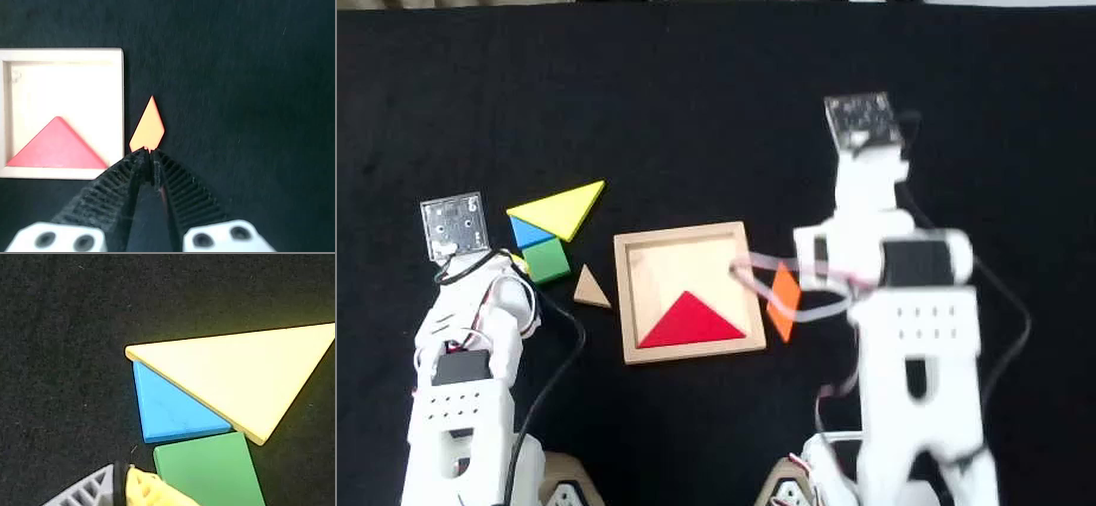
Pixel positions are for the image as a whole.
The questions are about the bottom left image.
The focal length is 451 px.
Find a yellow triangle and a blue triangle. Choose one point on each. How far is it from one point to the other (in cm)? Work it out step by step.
Yellow triangle: pixel (238, 372), depth: about 18.6 cm
Blue triangle: pixel (170, 413), depth: about 17.8 cm
Gap across the image: about 3.3 cm
Depth gap = 18.6 - 17.8 = 0.8 cm
Straight-line distance = sqrt(gap across the image^2 + depth gap^2) = sqrt(3.3^2 + 0.8^2) = 3.4 cm
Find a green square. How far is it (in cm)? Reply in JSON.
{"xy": [212, 479], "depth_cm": 16.7}
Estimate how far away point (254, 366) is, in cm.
18.8
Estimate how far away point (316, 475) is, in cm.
17.9
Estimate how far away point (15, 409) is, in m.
0.185
